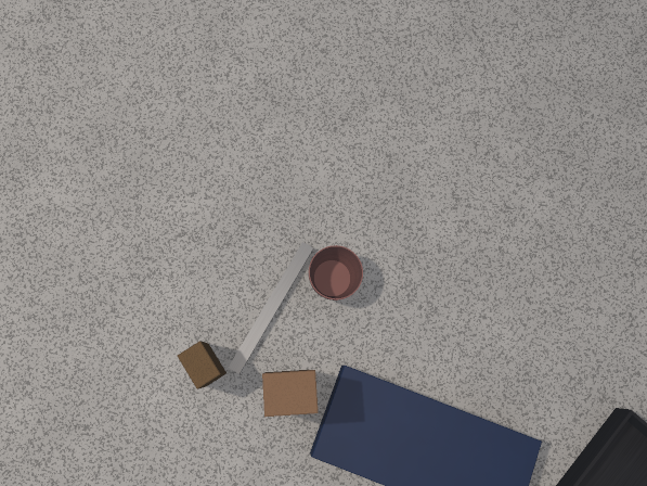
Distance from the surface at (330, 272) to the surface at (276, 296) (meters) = 0.06 m
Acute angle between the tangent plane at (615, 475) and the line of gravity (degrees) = 90°
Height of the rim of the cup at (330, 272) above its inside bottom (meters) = 0.04 m
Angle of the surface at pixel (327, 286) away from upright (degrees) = 89°
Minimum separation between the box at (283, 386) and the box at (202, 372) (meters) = 0.04 m
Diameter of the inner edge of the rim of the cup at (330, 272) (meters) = 0.05 m
